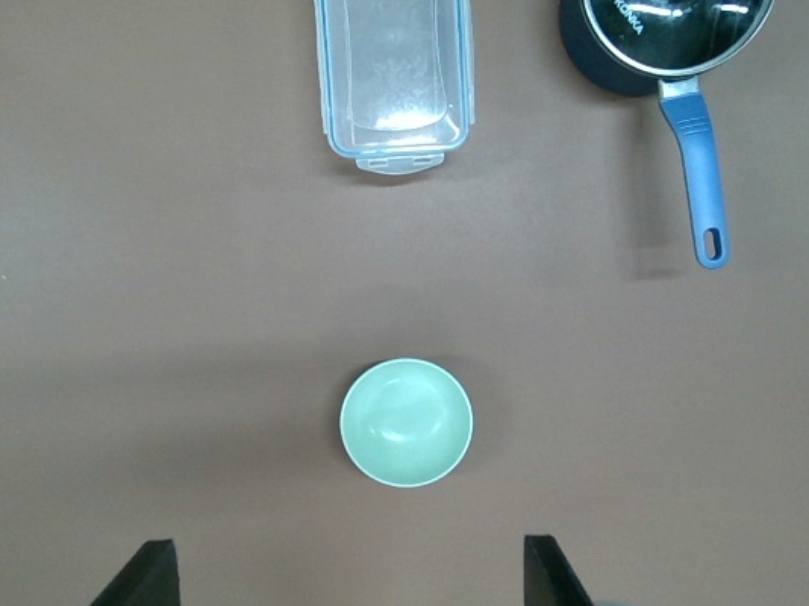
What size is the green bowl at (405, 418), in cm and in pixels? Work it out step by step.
Real size ≈ 13.8 cm
Edges: (340, 423), (471, 423)
Size in pixels = 471 - 340 = 131 px
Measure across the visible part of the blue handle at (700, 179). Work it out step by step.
Real size ≈ 15.9 cm
Edges: (681, 94), (721, 266)
Size in pixels = sqrt((721 - 681)^2 + (266 - 94)^2) = 177 px
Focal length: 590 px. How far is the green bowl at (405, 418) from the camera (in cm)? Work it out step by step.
Distance = focal length * real size / size in pixels = 590 * 13.8 / 131 = 62.2 cm
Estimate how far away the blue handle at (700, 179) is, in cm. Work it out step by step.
Distance = focal length * real size / size in pixels = 590 * 15.9 / 177 = 53.0 cm
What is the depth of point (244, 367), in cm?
63.7
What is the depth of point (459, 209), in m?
0.61
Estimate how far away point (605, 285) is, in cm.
62.4
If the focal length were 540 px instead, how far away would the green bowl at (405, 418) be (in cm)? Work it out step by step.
Distance = focal length * real size / size in pixels = 540 * 13.8 / 131 = 56.9 cm
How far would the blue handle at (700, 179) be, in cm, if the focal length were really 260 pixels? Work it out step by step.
Distance = focal length * real size / size in pixels = 260 * 15.9 / 177 = 23.4 cm
